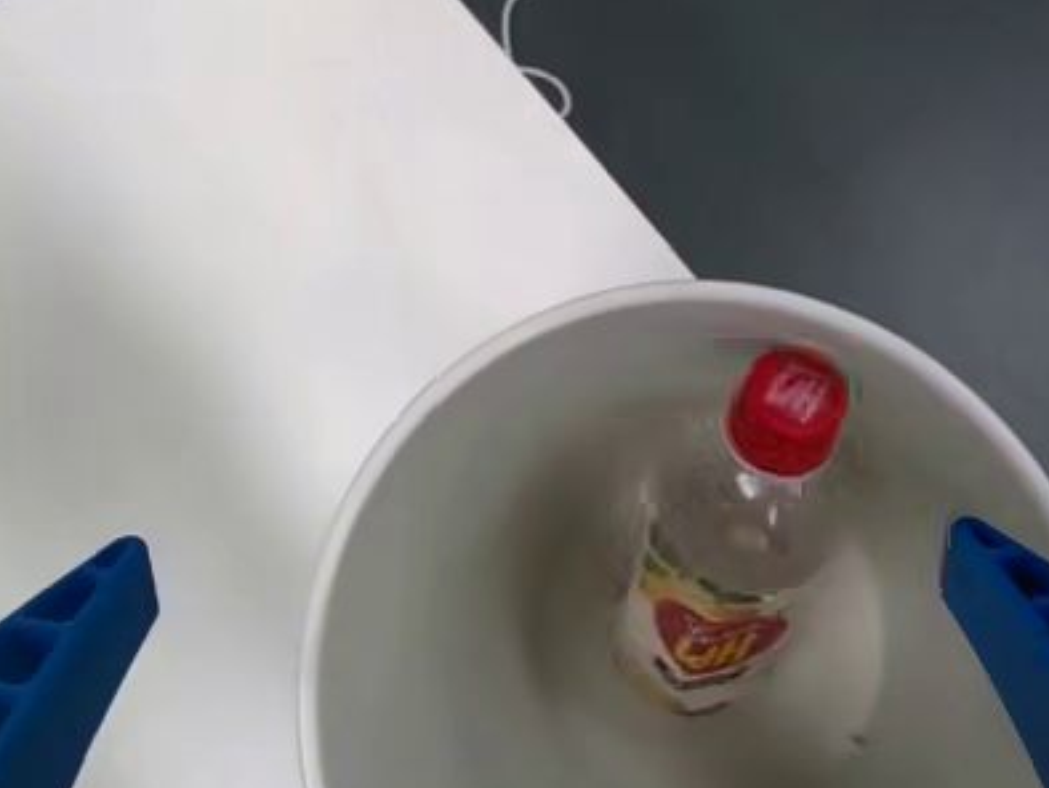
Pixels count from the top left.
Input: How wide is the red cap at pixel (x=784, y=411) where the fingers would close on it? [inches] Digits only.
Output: 1.2
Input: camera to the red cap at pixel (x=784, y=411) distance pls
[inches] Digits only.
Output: 12.1
